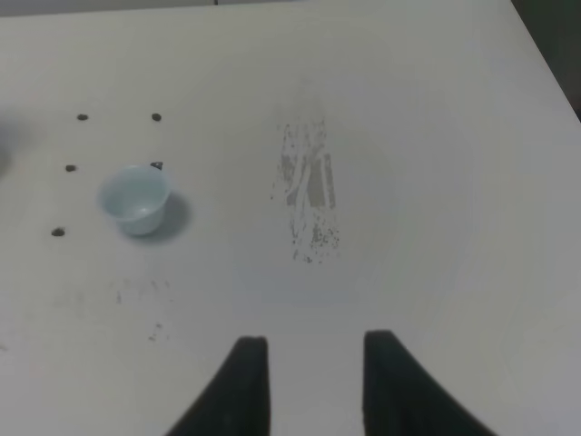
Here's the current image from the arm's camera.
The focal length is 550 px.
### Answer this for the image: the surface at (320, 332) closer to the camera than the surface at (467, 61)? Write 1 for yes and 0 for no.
1

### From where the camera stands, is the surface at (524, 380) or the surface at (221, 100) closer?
surface at (524, 380)

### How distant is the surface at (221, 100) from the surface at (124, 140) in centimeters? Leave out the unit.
10.7

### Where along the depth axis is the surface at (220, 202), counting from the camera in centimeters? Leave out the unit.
47.4

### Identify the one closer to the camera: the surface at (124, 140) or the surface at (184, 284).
surface at (184, 284)

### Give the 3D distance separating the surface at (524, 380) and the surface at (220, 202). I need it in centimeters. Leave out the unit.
27.0

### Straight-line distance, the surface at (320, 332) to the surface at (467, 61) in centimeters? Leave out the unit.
36.2

